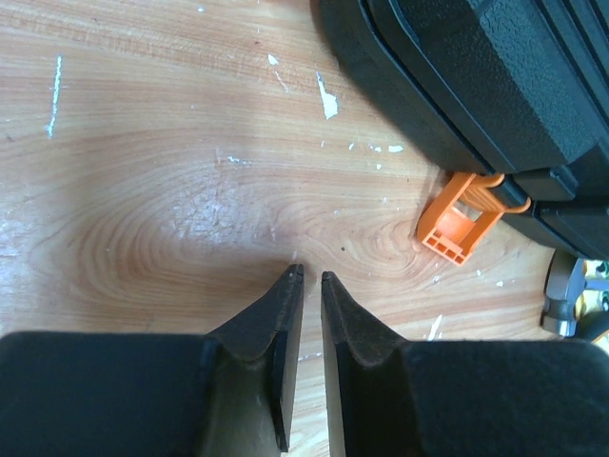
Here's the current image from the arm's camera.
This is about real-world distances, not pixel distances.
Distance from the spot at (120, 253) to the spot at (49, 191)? 2.6 cm.
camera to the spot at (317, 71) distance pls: 14.6 cm.
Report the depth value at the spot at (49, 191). 10.4 cm.
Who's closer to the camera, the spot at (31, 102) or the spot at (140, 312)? The spot at (31, 102).
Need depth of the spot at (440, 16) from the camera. 10.6 cm.
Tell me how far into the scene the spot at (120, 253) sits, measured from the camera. 11.6 cm.
